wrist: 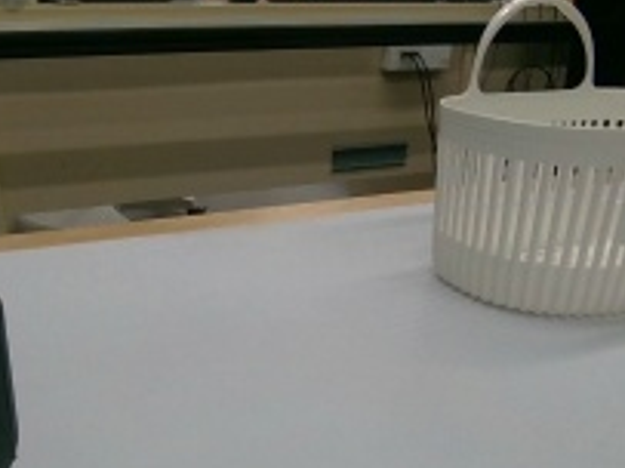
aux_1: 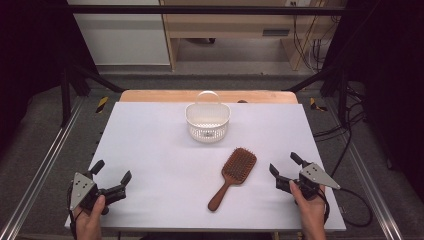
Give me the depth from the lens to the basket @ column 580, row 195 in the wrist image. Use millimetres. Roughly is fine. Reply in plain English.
About 336 millimetres.
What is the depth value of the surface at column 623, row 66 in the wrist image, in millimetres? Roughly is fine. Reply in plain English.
About 1423 millimetres.
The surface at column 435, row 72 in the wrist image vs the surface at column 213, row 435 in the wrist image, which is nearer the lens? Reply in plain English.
the surface at column 213, row 435 in the wrist image
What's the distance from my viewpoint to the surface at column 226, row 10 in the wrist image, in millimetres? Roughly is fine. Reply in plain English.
I'd say 1434 millimetres.
